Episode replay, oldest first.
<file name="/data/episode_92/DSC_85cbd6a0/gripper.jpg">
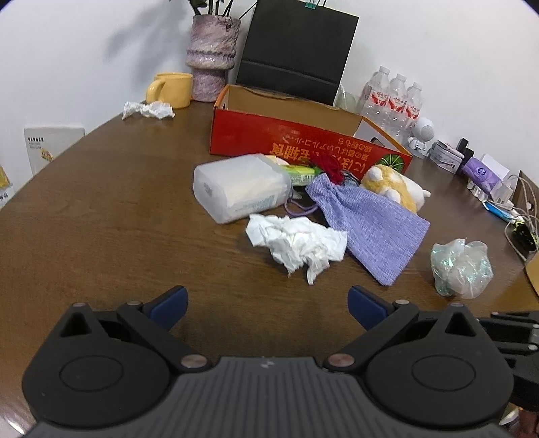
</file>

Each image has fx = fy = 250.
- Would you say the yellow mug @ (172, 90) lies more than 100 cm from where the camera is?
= No.
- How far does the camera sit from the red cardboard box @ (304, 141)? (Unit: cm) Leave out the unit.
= 34.4
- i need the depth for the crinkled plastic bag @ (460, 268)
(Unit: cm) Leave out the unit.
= 20.7
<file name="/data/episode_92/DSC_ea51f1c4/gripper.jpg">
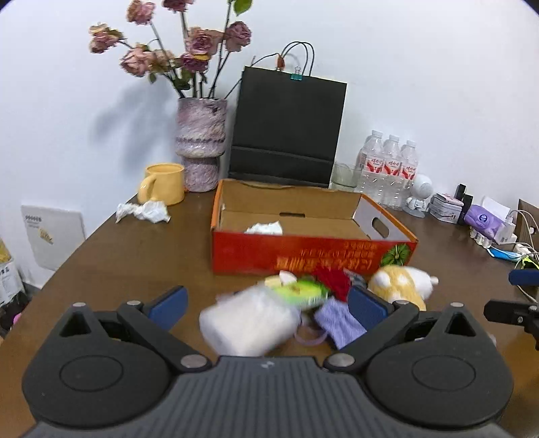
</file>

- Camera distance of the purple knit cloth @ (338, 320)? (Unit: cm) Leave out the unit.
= 25.4
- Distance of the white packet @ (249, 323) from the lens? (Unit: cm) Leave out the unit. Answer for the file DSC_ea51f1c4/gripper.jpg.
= 22.7
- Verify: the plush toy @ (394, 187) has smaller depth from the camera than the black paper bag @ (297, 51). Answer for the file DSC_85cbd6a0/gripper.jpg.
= Yes.
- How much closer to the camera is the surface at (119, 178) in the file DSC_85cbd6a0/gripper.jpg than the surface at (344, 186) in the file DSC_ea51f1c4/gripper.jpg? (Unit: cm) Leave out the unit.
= 41.1
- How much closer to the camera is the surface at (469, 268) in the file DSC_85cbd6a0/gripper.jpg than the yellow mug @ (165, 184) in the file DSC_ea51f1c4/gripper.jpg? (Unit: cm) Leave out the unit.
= 31.0
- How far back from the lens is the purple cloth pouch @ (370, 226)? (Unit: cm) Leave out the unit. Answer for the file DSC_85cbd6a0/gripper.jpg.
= 25.8
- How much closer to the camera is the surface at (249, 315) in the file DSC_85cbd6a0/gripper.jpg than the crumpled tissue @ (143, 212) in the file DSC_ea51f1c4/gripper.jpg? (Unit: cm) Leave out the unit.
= 27.9
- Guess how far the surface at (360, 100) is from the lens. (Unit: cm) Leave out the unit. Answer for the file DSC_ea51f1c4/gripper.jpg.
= 63.3
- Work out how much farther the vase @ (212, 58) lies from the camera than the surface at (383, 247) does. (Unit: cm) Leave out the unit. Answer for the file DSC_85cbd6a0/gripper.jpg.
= 26.3
